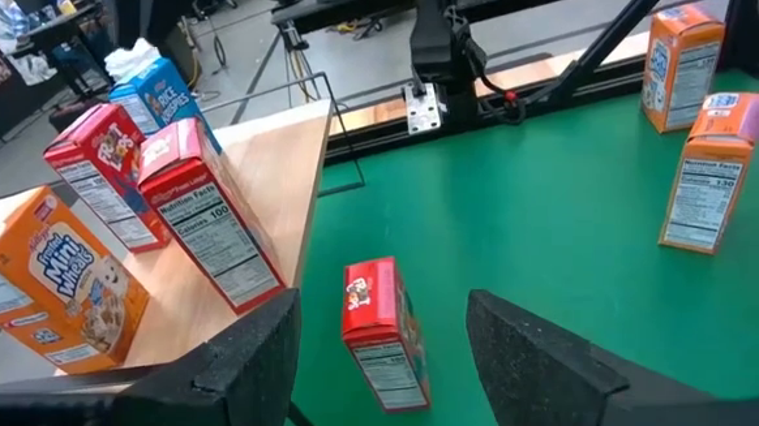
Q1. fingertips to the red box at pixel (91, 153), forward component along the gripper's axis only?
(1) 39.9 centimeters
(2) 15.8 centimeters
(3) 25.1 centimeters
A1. 3

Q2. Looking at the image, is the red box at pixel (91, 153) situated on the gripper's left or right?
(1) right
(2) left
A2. 2

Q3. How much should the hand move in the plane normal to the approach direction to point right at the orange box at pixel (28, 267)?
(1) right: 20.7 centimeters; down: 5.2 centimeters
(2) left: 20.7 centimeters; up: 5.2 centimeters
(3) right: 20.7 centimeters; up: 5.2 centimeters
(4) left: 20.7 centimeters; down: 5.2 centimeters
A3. 4

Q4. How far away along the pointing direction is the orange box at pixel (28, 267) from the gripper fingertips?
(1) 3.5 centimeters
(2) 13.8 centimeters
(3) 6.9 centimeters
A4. 2

